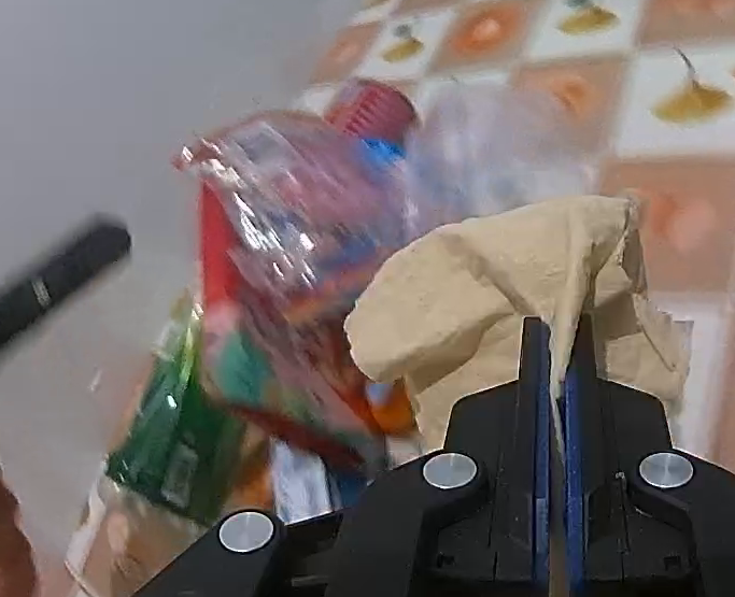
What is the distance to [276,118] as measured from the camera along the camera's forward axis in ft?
1.279

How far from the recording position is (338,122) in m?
0.461

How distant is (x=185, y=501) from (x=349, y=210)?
0.669ft

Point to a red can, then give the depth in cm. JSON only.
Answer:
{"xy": [369, 108], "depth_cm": 45.9}

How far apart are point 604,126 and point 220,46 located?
1.280 ft

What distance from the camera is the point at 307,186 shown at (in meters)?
0.354

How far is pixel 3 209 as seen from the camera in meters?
0.464

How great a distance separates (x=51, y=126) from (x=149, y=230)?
12.9cm

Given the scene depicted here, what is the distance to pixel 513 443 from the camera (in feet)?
0.294

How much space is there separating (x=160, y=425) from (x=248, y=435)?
6.4 centimetres

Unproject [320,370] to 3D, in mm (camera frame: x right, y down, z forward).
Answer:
(-25, 36, 333)

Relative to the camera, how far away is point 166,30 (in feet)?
1.831

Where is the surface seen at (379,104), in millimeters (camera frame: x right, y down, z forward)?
(6, -136, 460)

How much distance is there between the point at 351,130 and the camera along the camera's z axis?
45.4cm

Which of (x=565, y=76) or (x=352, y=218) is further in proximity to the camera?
(x=565, y=76)

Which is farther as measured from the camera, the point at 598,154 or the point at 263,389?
the point at 598,154

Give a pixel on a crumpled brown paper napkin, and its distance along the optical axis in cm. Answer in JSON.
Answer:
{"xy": [504, 288], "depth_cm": 13.0}

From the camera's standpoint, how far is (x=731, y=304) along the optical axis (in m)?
0.292

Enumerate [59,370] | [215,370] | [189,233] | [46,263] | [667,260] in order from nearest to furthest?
[46,263], [215,370], [667,260], [59,370], [189,233]
